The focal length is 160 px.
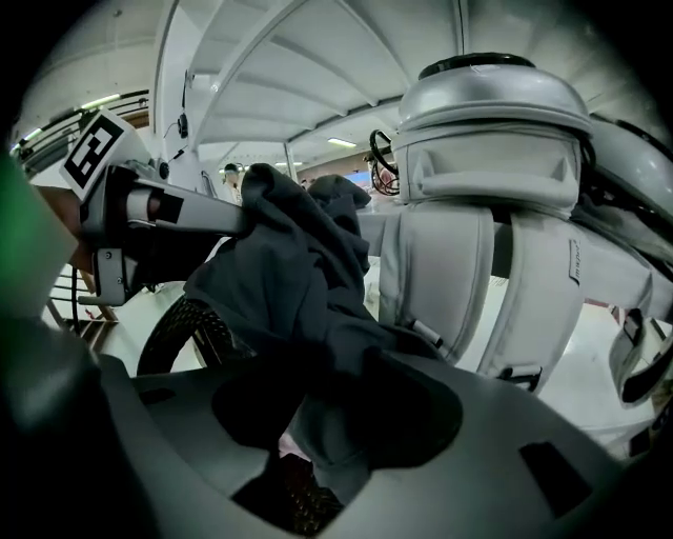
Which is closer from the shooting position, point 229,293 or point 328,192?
point 229,293

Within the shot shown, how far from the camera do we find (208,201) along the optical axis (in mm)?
93

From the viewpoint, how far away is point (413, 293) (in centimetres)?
13.0

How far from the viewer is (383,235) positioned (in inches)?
6.34

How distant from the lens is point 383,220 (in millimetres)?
158

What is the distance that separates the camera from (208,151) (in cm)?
235.2

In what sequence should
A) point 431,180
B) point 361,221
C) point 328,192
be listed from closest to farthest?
point 431,180 → point 328,192 → point 361,221

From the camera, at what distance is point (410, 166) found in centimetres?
15.7

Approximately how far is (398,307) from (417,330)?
2.9 cm

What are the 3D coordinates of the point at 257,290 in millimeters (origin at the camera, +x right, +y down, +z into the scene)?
(-51, 12, 94)

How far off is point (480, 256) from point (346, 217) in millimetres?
110

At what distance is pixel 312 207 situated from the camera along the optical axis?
110 millimetres

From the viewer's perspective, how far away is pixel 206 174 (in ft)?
1.725

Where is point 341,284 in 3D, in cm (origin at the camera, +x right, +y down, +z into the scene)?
(0.2, 1.0, 11.4)

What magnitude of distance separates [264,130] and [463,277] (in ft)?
3.000

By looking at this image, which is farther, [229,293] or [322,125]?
[322,125]

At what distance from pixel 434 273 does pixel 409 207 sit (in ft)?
0.234
